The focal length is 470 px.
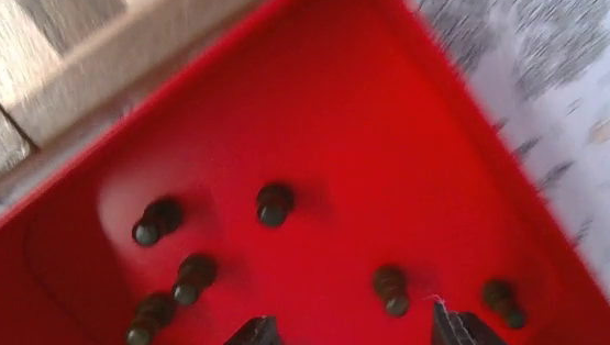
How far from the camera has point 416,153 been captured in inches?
7.87

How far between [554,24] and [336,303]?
15.5 cm

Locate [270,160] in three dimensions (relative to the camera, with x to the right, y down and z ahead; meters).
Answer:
(-0.014, -0.005, 0.202)

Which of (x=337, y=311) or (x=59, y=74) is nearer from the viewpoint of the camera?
(x=59, y=74)

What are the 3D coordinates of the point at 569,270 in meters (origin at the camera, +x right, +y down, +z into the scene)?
(0.112, 0.042, 0.188)

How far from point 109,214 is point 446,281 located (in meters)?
0.15

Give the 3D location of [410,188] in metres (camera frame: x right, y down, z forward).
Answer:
(0.047, 0.007, 0.203)

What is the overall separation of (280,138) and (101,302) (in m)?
0.11

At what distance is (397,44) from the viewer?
191 millimetres

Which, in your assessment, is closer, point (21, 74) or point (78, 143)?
point (21, 74)

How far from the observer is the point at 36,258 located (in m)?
0.21

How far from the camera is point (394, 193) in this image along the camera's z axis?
204mm

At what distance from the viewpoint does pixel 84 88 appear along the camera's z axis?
6.94 inches

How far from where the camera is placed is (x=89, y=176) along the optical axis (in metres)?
0.20

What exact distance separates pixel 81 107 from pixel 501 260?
0.602 feet

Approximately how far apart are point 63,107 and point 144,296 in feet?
0.29

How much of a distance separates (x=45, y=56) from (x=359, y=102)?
4.56 inches

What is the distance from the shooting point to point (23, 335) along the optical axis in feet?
0.63

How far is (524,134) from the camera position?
200 millimetres

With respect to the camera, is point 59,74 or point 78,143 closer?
point 59,74

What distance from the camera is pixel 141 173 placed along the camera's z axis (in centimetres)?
20.3
